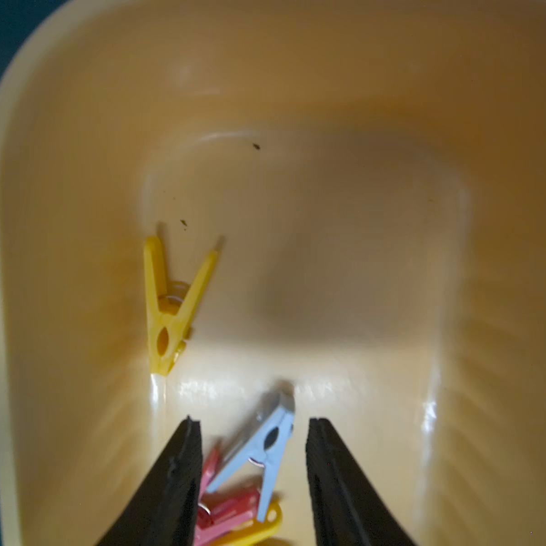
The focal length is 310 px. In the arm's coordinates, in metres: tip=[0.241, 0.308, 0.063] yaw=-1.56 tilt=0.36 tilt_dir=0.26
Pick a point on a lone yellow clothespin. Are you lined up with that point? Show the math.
Lone yellow clothespin: at (172, 308)
Going straight down, the gripper lands at: (260, 371)
Error right in the image ≈ -0.042 m
Error up in the image ≈ 0.028 m
Image right, in the arm's axes = (cos(yaw), sin(yaw)) = (cos(-1.56), sin(-1.56)) = (0.011, -1.000)
Image up, in the arm's axes = (-sin(yaw), cos(yaw)) = (1.000, 0.011)
Move = error right · image right + error up · image up = -0.042 · (0.011, -1.000) + 0.028 · (1.000, 0.011) = (0.028, 0.042) m
New position = tip + move = (0.241, 0.308) + (0.028, 0.042) = (0.269, 0.350) m
Length of the move = √(0.028² + 0.042²) = 0.050 m
Lined up (within 0.02 m)? 0.050 ≥ 0.02, so no
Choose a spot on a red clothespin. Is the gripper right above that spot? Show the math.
Red clothespin: at (226, 507)
Going straight down, the gripper lands at: (260, 371)
Error right in the image ≈ -0.017 m
Error up in the image ≈ -0.064 m
Image right, in the arm's axes = (cos(yaw), sin(yaw)) = (cos(-1.56), sin(-1.56)) = (0.011, -1.000)
Image up, in the arm's axes = (-sin(yaw), cos(yaw)) = (1.000, 0.011)
Move = error right · image right + error up · image up = -0.017 · (0.011, -1.000) + (-0.064) · (1.000, 0.011) = (-0.064, 0.016) m
New position = tip + move = (0.241, 0.308) + (-0.064, 0.016) = (0.177, 0.324) m
Length of the move = √((-0.064)² + 0.016²) = 0.066 m
Lined up (within 0.02 m)? 0.066 ≥ 0.02, so no
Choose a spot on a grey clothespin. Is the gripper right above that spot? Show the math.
Grey clothespin: at (261, 448)
Going straight down, the gripper lands at: (260, 371)
Error right in the image ≈ 0.001 m
Error up in the image ≈ -0.033 m
Image right, in the arm's axes = (cos(yaw), sin(yaw)) = (cos(-1.56), sin(-1.56)) = (0.011, -1.000)
Image up, in the arm's axes = (-sin(yaw), cos(yaw)) = (1.000, 0.011)
Move = error right · image right + error up · image up = 0.001 · (0.011, -1.000) + (-0.033) · (1.000, 0.011) = (-0.033, -0.001) m
New position = tip + move = (0.241, 0.308) + (-0.033, -0.001) = (0.208, 0.307) m
Length of the move = √((-0.033)² + (-0.001)²) = 0.033 m
Lined up (within 0.02 m)? 0.033 ≥ 0.02, so no
